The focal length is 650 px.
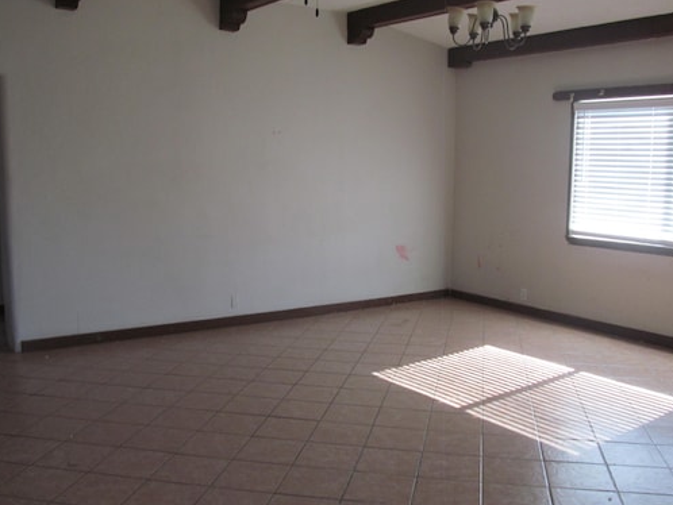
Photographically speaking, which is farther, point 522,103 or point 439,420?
point 522,103

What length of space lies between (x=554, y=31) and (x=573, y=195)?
1.41 metres

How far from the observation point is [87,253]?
16.7 feet

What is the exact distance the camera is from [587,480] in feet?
9.78

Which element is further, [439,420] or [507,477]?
[439,420]

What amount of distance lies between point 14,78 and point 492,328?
4263mm

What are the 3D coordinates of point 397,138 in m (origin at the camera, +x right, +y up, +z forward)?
(0.62, 1.14, 6.54)

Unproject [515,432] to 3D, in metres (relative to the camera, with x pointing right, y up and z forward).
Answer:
(0.98, -0.98, 3.51)

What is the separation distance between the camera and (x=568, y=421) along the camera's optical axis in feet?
12.0

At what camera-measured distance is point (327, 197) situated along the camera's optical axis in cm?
617

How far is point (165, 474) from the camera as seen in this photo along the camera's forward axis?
3060 mm

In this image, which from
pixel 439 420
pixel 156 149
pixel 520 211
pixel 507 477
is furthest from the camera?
pixel 520 211

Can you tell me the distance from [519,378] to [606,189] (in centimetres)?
206

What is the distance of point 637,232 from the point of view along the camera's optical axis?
209 inches

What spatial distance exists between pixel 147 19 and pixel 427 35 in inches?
107

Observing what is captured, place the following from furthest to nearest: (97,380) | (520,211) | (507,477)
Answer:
1. (520,211)
2. (97,380)
3. (507,477)

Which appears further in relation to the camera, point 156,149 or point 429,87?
point 429,87

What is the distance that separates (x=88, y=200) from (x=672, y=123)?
4.52 metres

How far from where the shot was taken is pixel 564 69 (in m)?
5.72

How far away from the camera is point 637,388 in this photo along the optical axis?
4195 millimetres

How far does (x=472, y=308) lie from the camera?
258 inches

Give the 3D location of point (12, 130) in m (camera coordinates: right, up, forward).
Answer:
(-2.31, 0.87, 4.76)

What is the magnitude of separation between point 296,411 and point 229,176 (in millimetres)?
2514
